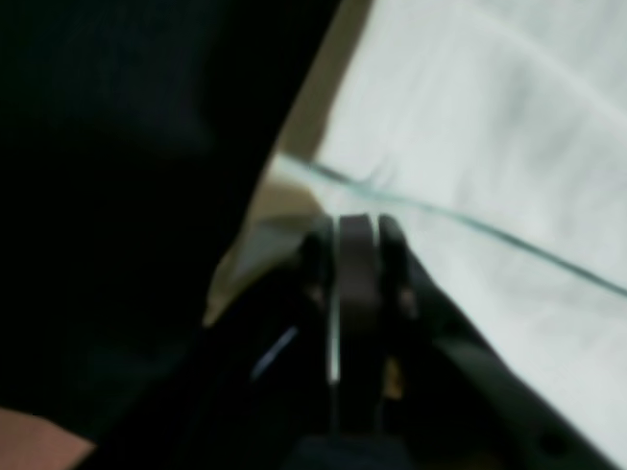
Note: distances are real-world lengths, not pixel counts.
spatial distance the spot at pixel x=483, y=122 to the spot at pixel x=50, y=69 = 10.1 centimetres.
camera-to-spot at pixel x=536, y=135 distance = 13.3 centimetres.
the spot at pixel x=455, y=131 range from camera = 12.9 centimetres.
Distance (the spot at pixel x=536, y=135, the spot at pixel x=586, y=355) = 7.0 centimetres.
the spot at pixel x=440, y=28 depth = 12.7 centimetres.
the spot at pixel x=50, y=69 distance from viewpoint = 12.2 centimetres.
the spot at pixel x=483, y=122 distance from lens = 13.0 centimetres.
